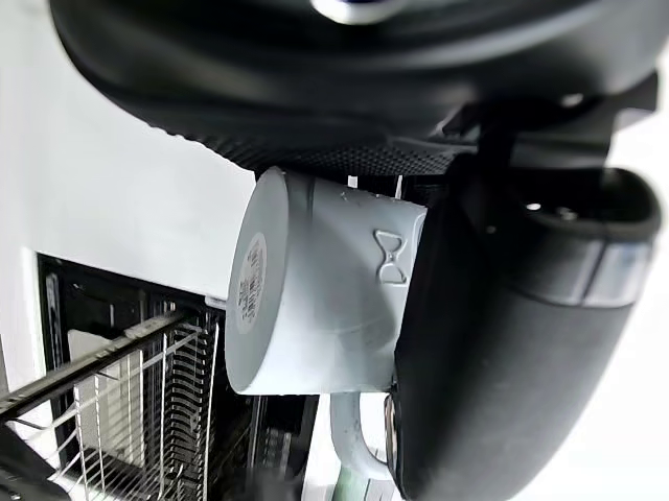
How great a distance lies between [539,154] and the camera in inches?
1.78

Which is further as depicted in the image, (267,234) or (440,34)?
(267,234)

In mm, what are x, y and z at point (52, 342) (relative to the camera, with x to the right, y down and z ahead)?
(-643, 172, 667)

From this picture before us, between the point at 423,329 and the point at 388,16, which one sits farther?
the point at 423,329

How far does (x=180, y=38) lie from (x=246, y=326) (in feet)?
0.215

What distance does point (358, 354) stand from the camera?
7.8 centimetres

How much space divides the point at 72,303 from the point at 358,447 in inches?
30.91

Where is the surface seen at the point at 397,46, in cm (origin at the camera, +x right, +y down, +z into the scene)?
(0.6, -2.8, 4.0)

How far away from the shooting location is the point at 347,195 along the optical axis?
0.081 metres

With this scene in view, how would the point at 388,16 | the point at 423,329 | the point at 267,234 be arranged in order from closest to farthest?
1. the point at 388,16
2. the point at 423,329
3. the point at 267,234

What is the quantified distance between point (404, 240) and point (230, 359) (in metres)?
0.063

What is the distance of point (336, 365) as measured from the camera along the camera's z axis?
0.077 meters

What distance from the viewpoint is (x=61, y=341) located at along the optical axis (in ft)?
2.173

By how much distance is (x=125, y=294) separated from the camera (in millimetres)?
600

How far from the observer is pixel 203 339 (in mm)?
599

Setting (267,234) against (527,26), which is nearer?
(527,26)

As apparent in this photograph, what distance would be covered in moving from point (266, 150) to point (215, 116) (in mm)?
23

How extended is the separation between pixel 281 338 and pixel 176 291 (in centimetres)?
58.9

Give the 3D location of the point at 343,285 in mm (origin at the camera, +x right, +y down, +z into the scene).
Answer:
(-1, 5, 74)

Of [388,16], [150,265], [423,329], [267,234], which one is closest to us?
[388,16]

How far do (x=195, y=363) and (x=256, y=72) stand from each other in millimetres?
683

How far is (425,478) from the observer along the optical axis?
0.061m

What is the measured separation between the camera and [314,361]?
75mm
